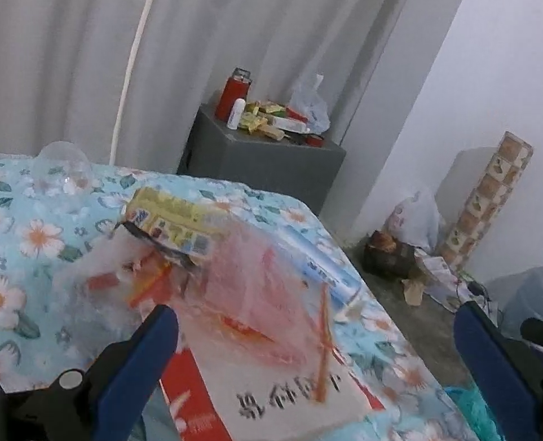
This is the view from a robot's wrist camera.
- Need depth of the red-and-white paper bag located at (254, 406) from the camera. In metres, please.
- 0.193 m.
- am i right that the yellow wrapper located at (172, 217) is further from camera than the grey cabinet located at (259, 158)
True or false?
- False.
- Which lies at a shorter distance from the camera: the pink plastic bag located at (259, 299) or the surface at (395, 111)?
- The pink plastic bag located at (259, 299).
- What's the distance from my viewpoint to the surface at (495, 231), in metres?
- 1.453 m.
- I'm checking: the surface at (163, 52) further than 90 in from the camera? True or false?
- False.
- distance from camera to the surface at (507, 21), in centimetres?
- 114.9 cm.
